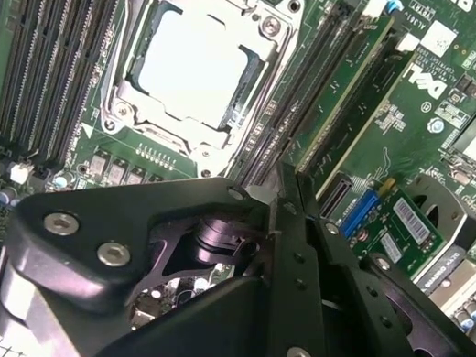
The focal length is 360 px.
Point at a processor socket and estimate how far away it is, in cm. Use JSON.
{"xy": [210, 50], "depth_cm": 16.7}
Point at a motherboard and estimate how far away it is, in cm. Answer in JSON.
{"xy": [412, 97], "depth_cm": 18.2}
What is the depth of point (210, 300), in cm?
8.0
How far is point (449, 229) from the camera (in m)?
0.14
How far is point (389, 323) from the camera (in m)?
0.09
